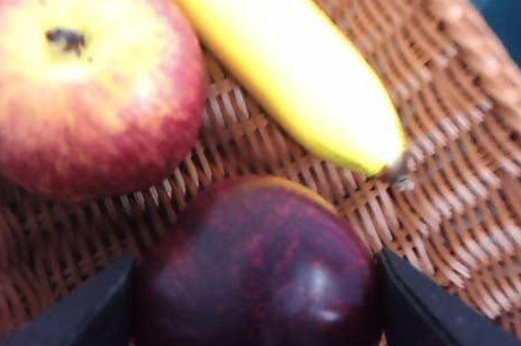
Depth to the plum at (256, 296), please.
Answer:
roughly 10 centimeters
